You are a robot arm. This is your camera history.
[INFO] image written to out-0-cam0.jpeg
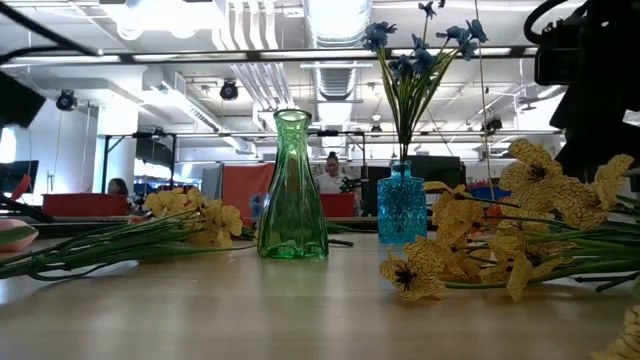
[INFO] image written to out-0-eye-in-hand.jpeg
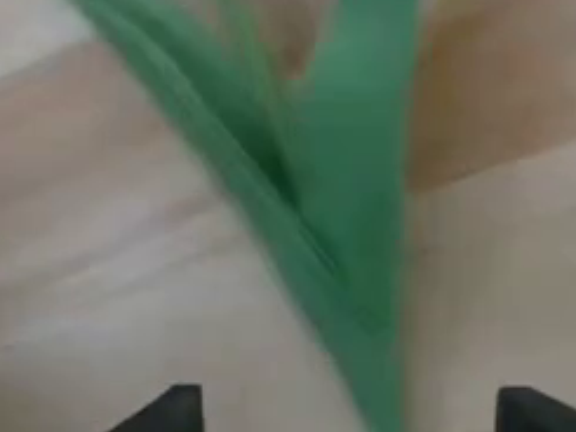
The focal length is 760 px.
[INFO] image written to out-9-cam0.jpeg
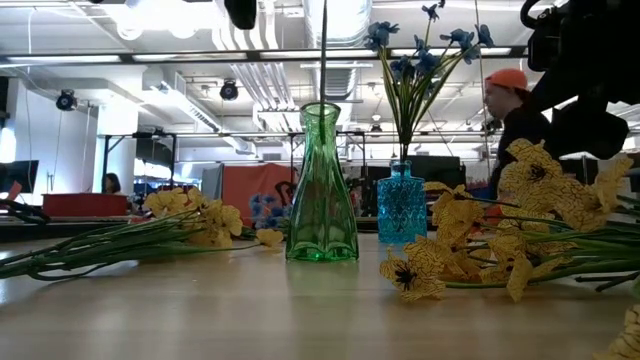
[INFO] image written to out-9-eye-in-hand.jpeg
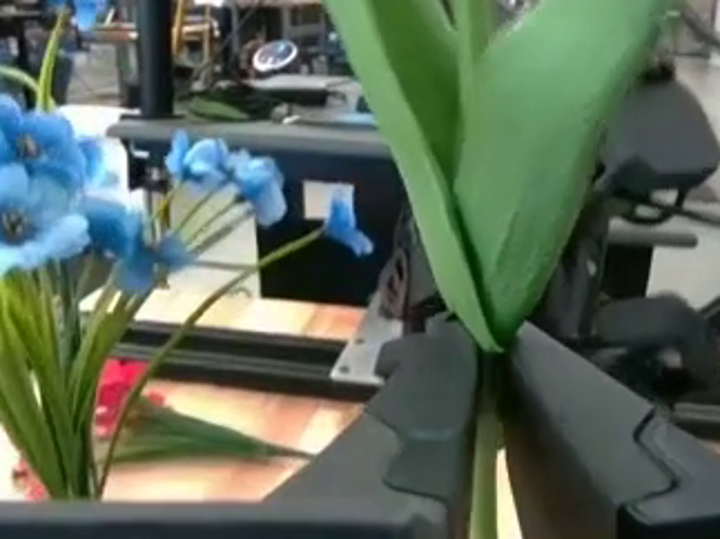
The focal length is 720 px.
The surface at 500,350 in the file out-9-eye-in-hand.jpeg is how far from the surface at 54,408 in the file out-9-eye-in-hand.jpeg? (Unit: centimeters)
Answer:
Best guess: 21.4 centimeters.
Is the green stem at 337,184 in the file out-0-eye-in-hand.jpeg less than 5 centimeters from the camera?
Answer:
No
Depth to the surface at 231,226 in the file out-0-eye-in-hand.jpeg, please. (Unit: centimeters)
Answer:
It's 12.7 centimeters away.
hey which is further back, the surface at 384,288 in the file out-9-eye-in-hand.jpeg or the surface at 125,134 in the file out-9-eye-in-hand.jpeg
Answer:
I think the surface at 125,134 in the file out-9-eye-in-hand.jpeg.
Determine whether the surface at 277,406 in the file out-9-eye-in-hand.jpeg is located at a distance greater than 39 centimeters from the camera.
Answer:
Yes
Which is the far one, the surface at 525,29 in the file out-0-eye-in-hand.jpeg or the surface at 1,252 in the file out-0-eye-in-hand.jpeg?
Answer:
the surface at 1,252 in the file out-0-eye-in-hand.jpeg
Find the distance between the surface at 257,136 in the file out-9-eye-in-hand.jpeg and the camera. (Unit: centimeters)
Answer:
95.2 centimeters from the camera.
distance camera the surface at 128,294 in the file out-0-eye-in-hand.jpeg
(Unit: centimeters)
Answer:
Depth: 13.5 centimeters.
